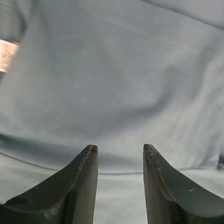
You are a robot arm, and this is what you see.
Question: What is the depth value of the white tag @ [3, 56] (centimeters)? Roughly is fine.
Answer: 22

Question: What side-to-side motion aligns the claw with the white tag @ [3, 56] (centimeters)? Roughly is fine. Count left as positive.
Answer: 9

